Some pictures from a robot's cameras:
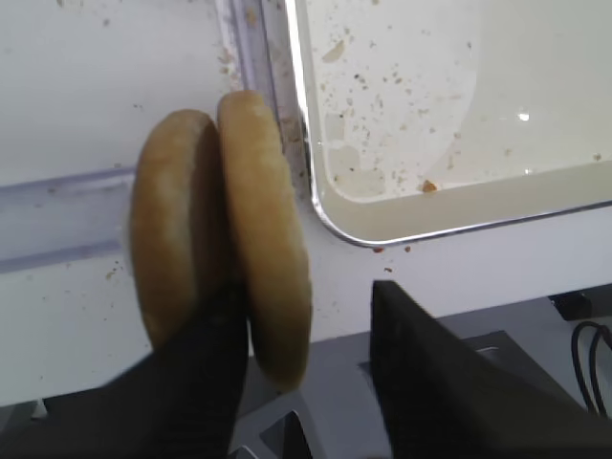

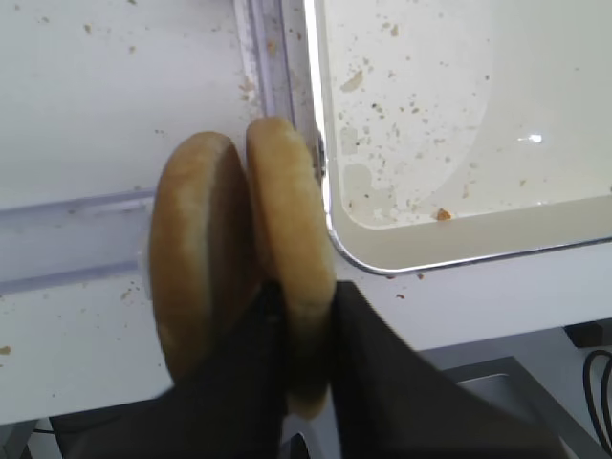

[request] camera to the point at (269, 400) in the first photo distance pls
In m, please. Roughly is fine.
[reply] Around 0.41 m
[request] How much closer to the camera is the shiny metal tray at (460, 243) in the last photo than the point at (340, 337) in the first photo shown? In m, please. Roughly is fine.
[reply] 0.04 m
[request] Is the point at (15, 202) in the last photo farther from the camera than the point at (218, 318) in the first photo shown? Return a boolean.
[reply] True
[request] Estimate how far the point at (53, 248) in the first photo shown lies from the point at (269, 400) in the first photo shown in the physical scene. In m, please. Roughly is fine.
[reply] Around 0.27 m
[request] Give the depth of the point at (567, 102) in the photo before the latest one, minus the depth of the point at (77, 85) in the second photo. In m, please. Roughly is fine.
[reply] 0.03 m
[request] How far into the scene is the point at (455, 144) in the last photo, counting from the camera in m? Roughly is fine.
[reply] Around 0.20 m
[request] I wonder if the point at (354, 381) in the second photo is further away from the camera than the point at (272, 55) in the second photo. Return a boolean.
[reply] False
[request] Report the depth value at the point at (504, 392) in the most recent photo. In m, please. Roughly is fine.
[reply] Around 0.45 m
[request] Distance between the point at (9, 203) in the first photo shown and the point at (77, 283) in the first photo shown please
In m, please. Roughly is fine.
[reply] Around 0.04 m
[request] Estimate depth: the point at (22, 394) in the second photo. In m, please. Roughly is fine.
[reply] Around 0.21 m
